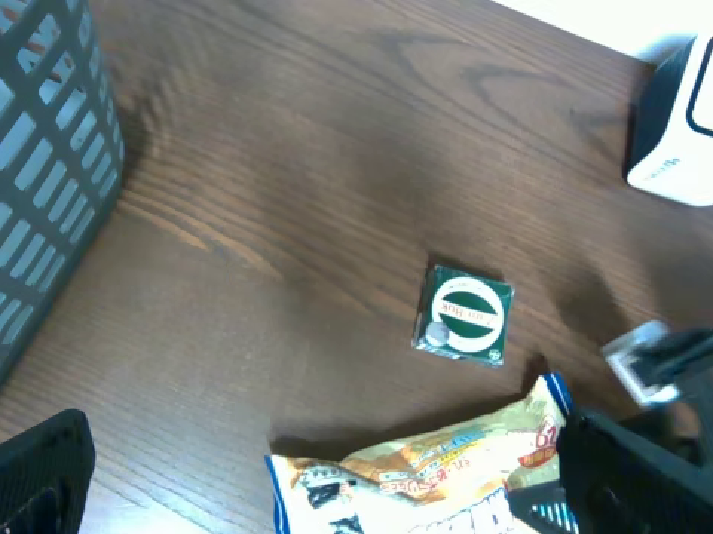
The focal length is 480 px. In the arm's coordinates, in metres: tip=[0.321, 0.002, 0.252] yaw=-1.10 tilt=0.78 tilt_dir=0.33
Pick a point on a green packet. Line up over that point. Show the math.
Green packet: pixel (464, 298)
Going straight down, the gripper lands at: (266, 427)
Offset right in the picture ≈ 0.142 m
Offset up in the picture ≈ 0.093 m
Picture right, in the arm's axes = (cos(yaw), sin(yaw)) = (cos(-1.10), sin(-1.10)) = (0.454, -0.891)
Picture up, in the arm's axes = (-sin(yaw), cos(yaw)) = (0.891, 0.454)
Move = offset right * picture right + offset up * picture up = 0.142 * (0.454, -0.891) + 0.093 * (0.891, 0.454) = (0.147, -0.084) m
Goal = tip + move = (0.321, 0.002) + (0.147, -0.084) = (0.468, -0.082) m
Distance to move = sqrt(0.147^2 + (-0.084)^2) = 0.169 m
Lined up before the move (within 0.02 m)? 0.169 >= 0.02, so no
